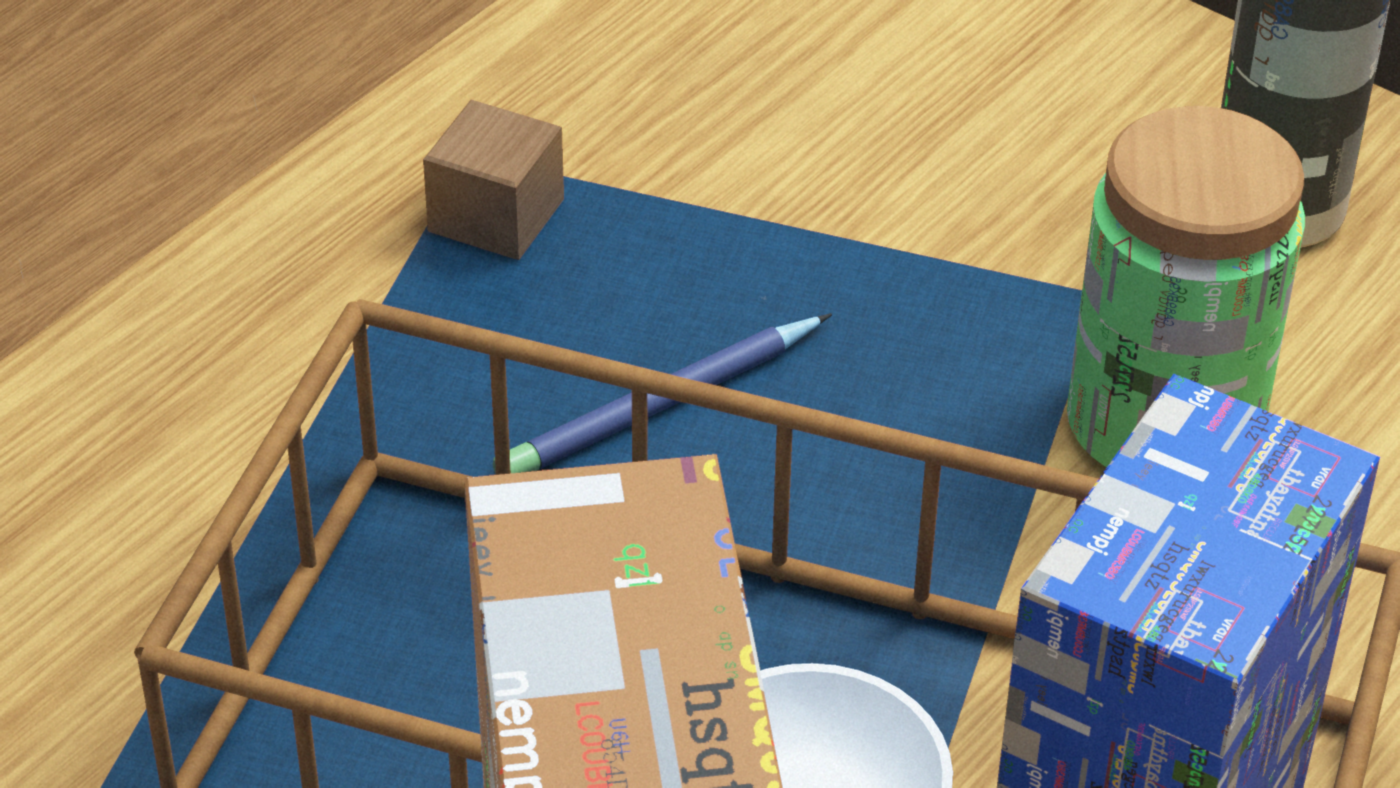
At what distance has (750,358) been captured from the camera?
1126 millimetres

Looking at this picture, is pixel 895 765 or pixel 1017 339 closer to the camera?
pixel 895 765

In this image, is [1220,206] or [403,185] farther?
[403,185]

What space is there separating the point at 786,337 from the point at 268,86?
129.5 cm

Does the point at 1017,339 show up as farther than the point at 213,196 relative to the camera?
No

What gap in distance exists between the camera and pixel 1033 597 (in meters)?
0.84

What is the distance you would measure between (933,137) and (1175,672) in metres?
0.43

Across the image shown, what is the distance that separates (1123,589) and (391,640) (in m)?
0.29

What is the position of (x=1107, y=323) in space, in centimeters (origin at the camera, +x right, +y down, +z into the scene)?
(13.7, -2.4, 105.2)

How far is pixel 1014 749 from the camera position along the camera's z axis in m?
0.89

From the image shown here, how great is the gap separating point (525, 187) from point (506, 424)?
0.440 feet

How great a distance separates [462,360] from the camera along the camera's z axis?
3.723ft

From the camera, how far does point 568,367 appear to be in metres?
1.02

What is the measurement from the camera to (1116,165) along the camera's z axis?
102.8cm

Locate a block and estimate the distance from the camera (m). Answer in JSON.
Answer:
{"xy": [494, 179], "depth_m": 1.149}

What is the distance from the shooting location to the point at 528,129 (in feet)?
3.83

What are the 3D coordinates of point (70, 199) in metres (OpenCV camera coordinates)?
(-0.456, -0.141, 2.266)

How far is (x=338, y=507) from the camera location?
3.510ft
